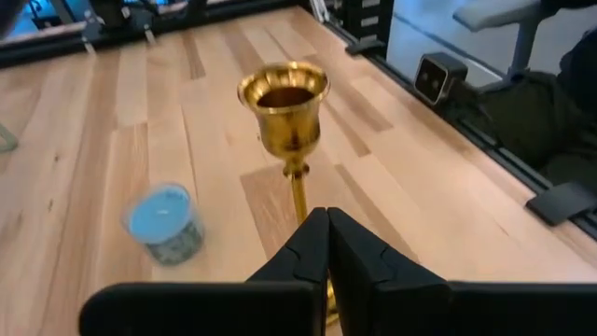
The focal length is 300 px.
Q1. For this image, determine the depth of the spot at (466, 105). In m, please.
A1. Around 0.33 m.

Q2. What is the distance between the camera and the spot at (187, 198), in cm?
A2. Around 25 cm.

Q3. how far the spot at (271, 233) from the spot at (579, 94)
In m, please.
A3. Around 0.60 m.

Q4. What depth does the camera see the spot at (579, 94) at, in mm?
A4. Around 516 mm.

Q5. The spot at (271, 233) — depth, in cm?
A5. Around 27 cm.

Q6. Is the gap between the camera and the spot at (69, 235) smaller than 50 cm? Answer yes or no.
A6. Yes.

